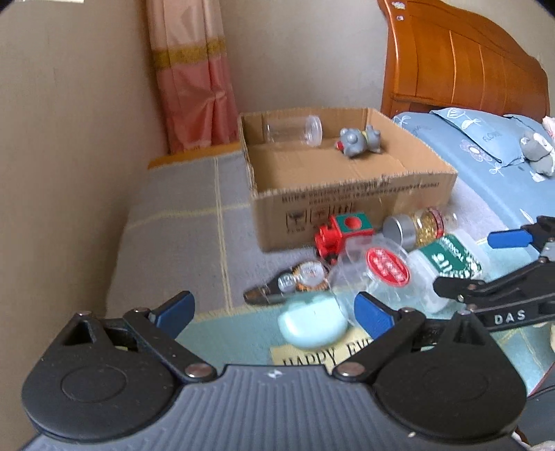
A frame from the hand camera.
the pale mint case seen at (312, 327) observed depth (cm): 18.9
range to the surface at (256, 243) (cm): 27.9
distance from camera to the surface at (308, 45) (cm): 85.1
